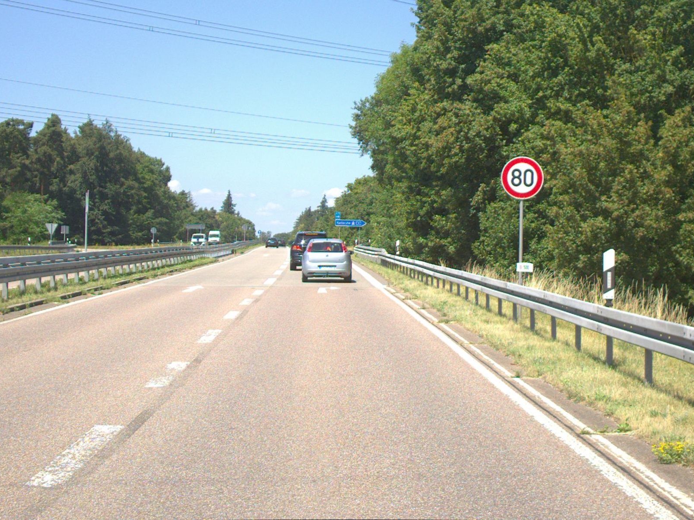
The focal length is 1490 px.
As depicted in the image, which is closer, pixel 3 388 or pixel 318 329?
pixel 3 388

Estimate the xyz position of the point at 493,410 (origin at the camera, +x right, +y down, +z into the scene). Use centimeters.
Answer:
(130, 133, 1320)

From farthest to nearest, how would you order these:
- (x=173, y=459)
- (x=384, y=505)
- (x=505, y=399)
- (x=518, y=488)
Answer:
(x=505, y=399), (x=173, y=459), (x=518, y=488), (x=384, y=505)

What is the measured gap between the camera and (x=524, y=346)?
19689 millimetres

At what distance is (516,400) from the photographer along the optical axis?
14.0m

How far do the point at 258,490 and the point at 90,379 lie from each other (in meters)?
7.21

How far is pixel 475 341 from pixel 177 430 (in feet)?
35.1

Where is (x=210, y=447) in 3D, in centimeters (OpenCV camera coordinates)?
(-99, 135, 1078)

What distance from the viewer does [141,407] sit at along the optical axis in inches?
525

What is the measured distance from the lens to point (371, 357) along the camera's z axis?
18851 mm

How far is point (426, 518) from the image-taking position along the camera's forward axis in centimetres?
818

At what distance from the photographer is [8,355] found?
1874 cm

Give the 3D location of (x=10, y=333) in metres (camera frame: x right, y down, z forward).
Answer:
(-5.17, 1.13, 22.83)

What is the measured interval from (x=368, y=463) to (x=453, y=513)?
1924mm

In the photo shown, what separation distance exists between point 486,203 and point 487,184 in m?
1.40

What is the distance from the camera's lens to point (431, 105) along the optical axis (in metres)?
57.6

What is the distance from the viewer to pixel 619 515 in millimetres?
8296

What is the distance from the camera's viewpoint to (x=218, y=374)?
16524 millimetres

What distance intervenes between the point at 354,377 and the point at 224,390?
1.80 m

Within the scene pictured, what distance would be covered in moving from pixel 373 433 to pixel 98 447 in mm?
2201

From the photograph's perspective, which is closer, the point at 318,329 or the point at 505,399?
the point at 505,399

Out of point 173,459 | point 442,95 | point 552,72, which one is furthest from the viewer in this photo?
point 442,95

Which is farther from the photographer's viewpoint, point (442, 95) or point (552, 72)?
point (442, 95)
